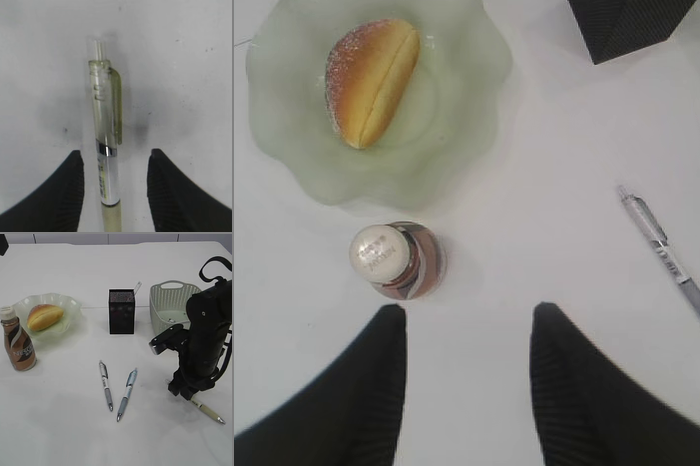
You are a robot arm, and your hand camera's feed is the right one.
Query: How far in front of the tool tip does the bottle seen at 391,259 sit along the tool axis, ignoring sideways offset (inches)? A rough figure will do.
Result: approximately 5 in
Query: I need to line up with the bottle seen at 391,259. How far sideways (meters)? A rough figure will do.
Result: left 0.04 m
